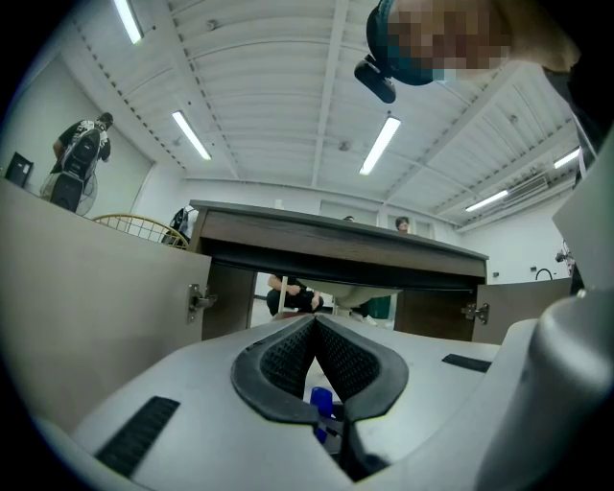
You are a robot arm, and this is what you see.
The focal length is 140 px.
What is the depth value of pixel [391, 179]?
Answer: The z-distance from the camera to pixel [391, 179] is 2.751 m.
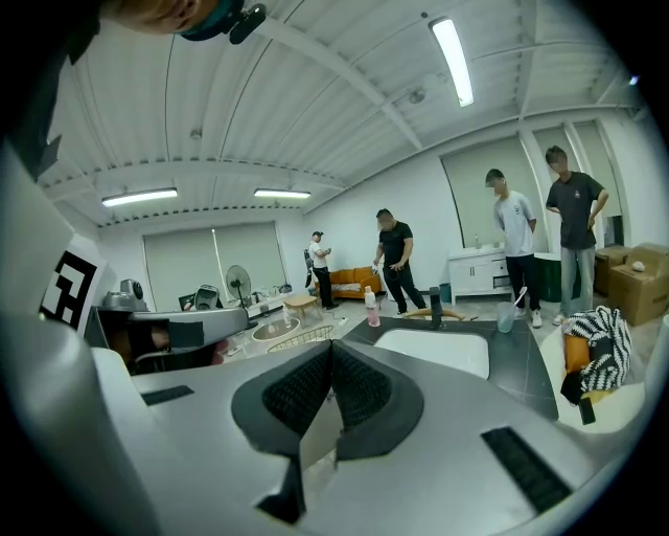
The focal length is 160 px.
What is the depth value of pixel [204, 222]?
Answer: The z-distance from the camera to pixel [204, 222] is 3.101 m.
